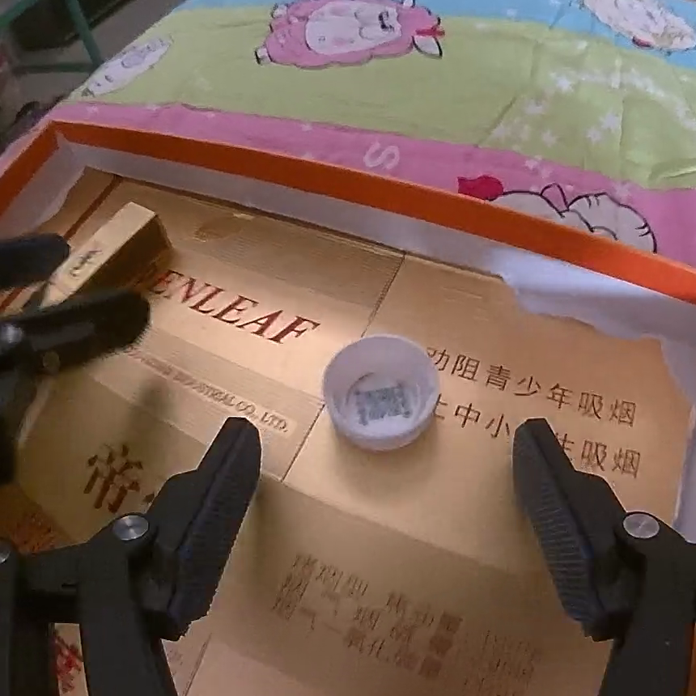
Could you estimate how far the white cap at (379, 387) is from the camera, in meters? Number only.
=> 0.135
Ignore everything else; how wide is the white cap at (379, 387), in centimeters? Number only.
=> 3.0
